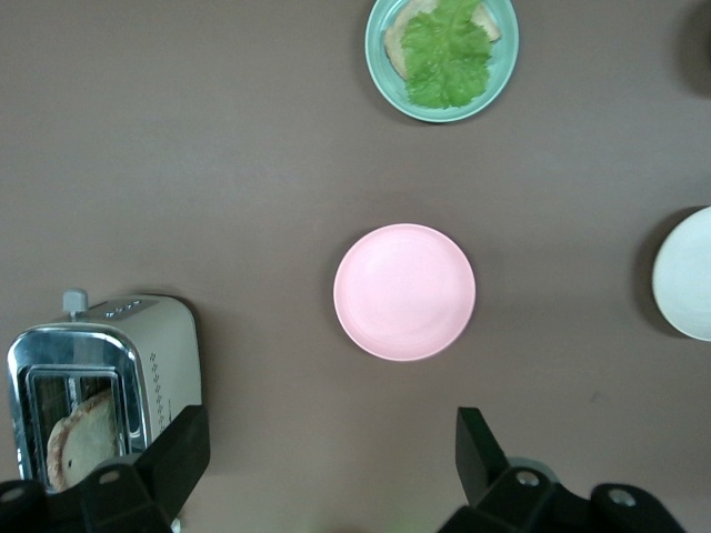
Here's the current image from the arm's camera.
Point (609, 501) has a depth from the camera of 9.5 cm.
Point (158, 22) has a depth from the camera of 58.3 cm.
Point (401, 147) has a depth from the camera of 60.5 cm.
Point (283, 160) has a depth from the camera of 60.9 cm.
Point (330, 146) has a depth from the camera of 60.5 cm.
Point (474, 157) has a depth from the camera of 60.6 cm.
